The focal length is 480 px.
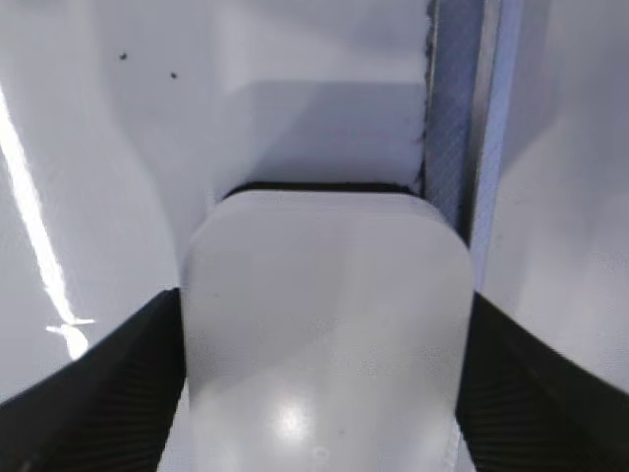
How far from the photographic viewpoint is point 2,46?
112 mm

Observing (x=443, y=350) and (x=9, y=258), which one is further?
(x=9, y=258)

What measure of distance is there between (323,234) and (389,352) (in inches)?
1.19

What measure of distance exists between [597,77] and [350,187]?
65mm

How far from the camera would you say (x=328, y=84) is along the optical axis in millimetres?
114

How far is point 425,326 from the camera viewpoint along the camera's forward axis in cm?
10.3

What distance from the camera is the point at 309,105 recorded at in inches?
4.57

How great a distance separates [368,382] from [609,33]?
3.84 inches

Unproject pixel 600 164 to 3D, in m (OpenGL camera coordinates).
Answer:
(0.076, 0.014, -0.129)

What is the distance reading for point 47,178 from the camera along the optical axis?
128 millimetres

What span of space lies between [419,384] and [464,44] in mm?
75

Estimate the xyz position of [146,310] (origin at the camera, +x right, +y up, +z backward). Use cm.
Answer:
(-3.6, -2.0, -10.4)

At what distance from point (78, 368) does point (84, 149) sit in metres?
0.063

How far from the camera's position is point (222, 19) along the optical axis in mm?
109

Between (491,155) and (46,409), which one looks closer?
(46,409)

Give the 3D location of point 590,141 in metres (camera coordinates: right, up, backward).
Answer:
(0.071, 0.020, -0.126)

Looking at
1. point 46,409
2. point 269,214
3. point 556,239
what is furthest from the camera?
point 556,239

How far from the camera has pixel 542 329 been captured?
0.155 meters

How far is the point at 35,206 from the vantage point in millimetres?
131

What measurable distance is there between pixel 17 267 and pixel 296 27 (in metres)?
0.105

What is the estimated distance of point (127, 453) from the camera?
8.4 centimetres

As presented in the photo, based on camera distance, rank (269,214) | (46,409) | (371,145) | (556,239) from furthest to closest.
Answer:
(556,239), (371,145), (269,214), (46,409)

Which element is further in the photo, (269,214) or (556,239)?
(556,239)
